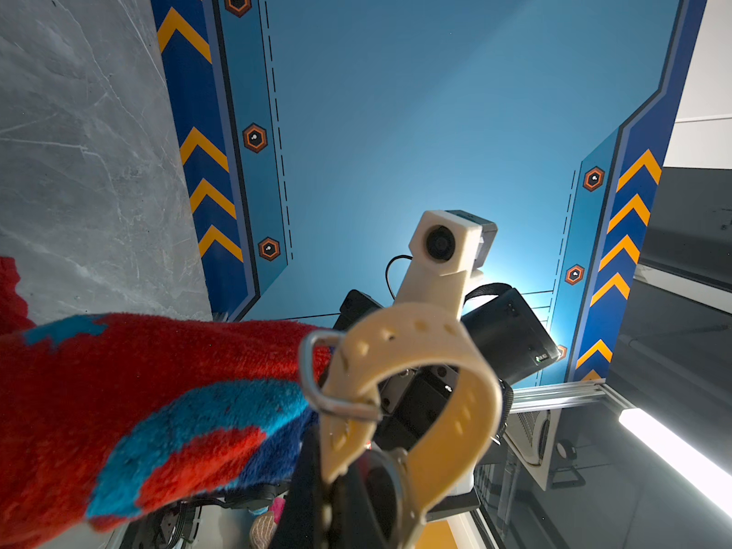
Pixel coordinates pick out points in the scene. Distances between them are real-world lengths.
Straight-line distance, the point at x=142, y=219 to the point at x=168, y=216: 6.9 cm.
Comparing the point at x=685, y=69 and the point at x=153, y=452, the more distant object is the point at x=685, y=69.
Of the point at x=271, y=26 and the point at x=32, y=201, nearest the camera position is the point at x=32, y=201.
Seen from the camera, the point at x=168, y=216 lies at a depth of 38.7 cm.
Measured from the camera, the point at x=142, y=219 is 32.1 cm away.
The segment joining the point at x=271, y=26 and the point at x=685, y=69 has a length of 76.3 cm.
The range from the camera to the point at x=165, y=17 is 45.3 cm.
